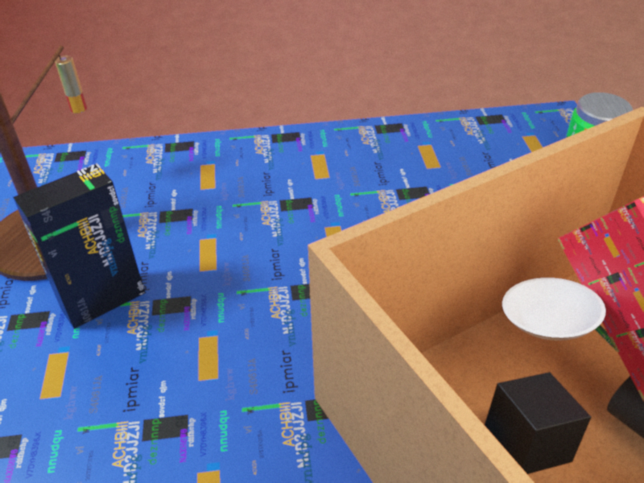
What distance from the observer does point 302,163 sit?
3.287 feet

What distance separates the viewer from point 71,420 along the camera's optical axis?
2.248 ft

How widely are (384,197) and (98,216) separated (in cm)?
40.0

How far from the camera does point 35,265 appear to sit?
83.3cm

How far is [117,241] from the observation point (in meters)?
0.74

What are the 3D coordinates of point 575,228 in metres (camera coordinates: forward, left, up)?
(0.750, -0.284, 0.015)

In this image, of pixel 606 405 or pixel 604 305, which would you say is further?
pixel 606 405

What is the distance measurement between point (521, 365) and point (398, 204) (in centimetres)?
29.8

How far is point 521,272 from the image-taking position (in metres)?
0.75

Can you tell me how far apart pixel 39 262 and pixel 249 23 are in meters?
2.25

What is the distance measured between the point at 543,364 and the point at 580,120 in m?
0.38

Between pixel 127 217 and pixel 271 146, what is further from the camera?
pixel 271 146

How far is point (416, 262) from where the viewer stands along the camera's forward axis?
2.053 ft

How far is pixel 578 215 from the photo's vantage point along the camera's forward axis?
28.97 inches

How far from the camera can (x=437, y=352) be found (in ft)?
2.42

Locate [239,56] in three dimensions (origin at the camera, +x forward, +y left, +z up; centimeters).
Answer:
(265.0, 32.7, 73.3)

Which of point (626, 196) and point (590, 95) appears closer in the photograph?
point (626, 196)
